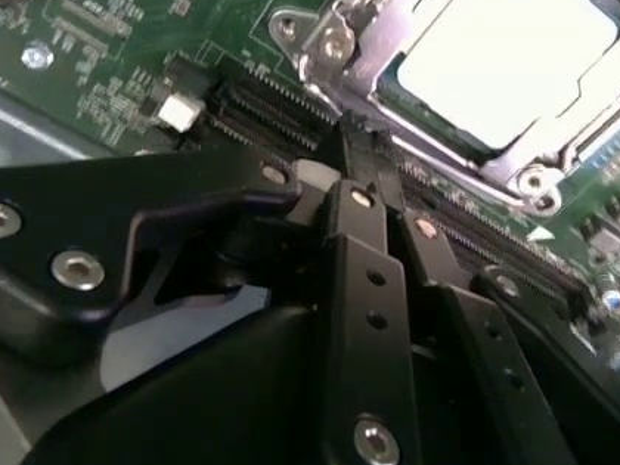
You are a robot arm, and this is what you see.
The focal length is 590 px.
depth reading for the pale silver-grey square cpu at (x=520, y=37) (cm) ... 13.8
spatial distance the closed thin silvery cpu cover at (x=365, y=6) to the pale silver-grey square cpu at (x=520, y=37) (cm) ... 3.8
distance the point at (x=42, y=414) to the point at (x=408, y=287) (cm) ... 6.5
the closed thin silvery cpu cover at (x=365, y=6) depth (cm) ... 13.9
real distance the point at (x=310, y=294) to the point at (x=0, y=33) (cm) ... 12.0
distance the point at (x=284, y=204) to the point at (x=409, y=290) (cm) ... 2.8
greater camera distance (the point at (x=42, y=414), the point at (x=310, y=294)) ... point at (x=310, y=294)
